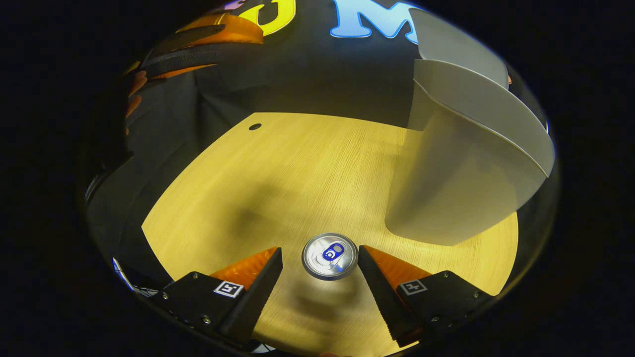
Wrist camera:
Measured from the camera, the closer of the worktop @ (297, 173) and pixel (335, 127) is the worktop @ (297, 173).
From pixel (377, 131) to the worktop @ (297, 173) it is 27 cm.
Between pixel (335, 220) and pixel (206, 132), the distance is 72 cm.
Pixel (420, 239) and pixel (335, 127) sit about 39 cm from each other.
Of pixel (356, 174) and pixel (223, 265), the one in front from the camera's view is pixel (223, 265).
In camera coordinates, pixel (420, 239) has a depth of 21 cm.
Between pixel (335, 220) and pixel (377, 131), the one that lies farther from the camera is pixel (377, 131).
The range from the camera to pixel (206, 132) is 57 cm.
